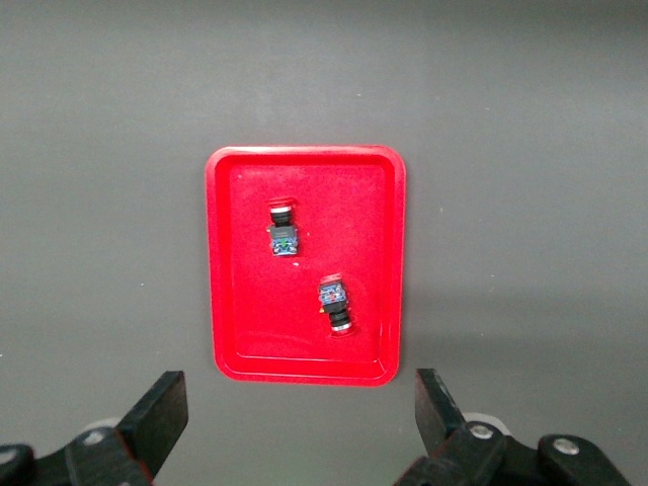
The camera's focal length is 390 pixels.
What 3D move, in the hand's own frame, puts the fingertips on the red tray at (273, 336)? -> It's 0.069 metres to the left, 0.107 metres down and 0.410 metres forward in the gripper's frame.
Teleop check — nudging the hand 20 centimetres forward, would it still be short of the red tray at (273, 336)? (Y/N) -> Y
